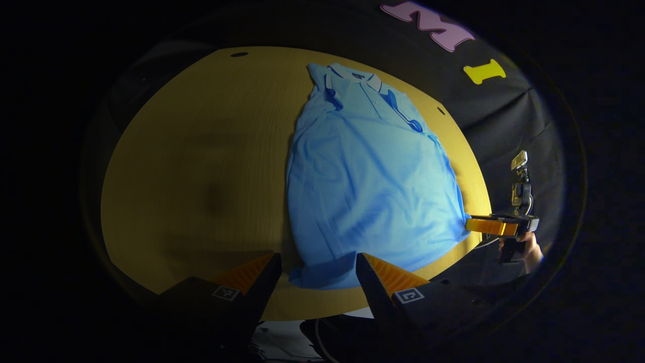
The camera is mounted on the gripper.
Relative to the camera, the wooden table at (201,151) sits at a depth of six inches.
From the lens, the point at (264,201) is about six inches away.
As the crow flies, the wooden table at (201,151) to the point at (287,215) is five inches.
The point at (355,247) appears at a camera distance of six inches.
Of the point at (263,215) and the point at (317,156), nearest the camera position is the point at (263,215).
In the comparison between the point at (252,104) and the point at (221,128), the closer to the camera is the point at (221,128).
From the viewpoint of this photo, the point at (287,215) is six inches away.
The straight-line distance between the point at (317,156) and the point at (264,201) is three inches.
